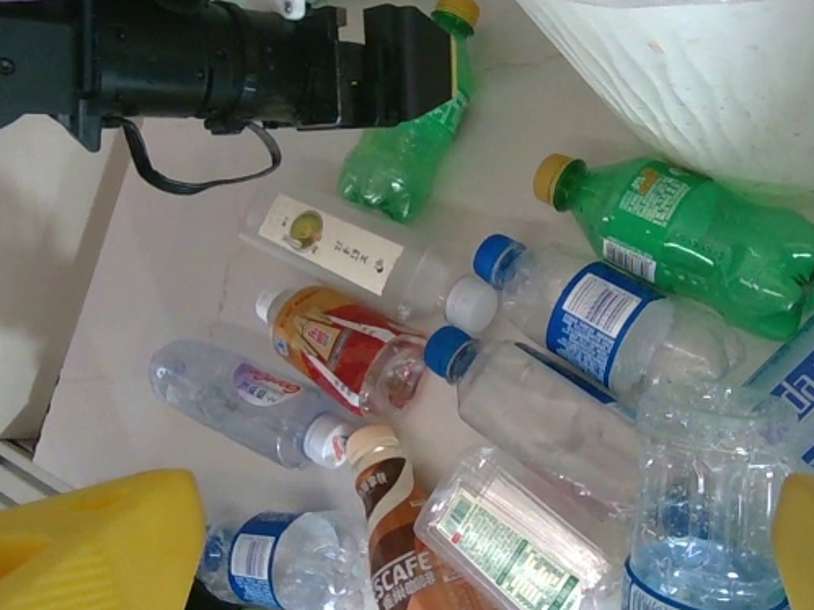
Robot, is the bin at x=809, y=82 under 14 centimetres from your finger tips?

No.

